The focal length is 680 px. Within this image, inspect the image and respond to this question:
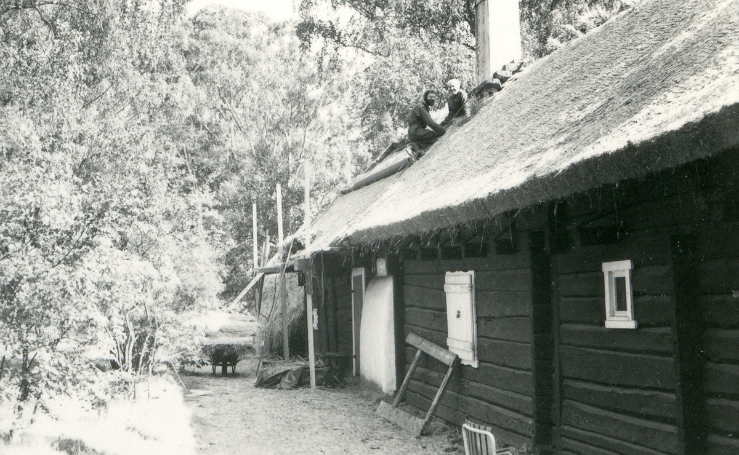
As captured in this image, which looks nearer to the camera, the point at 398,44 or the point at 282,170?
the point at 398,44

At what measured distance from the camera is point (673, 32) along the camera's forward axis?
635 cm

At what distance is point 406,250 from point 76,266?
4.23 m

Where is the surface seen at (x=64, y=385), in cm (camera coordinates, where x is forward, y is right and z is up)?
(663, -299, -155)

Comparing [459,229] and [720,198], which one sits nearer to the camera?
[720,198]

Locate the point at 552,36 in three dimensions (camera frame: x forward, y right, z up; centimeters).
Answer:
(2006, 543, 567)

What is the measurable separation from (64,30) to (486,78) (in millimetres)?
10751

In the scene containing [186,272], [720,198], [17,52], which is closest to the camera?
[720,198]

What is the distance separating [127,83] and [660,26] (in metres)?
16.4

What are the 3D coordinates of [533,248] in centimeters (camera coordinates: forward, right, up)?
(612, 148, -19)

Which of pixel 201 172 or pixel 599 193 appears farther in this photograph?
pixel 201 172

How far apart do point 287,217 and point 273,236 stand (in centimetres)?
259

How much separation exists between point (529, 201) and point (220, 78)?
27.9m

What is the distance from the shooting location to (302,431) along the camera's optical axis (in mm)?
8219

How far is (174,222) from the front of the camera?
40.0 feet

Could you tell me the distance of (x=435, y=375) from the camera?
327 inches

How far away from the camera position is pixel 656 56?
5.78 metres

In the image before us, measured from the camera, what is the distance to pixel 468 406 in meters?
7.45

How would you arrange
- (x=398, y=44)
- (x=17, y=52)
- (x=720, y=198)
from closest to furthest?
(x=720, y=198) < (x=17, y=52) < (x=398, y=44)

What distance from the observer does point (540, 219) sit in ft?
19.6

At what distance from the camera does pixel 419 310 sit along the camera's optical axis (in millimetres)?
8969

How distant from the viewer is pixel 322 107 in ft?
101

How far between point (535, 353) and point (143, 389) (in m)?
6.27
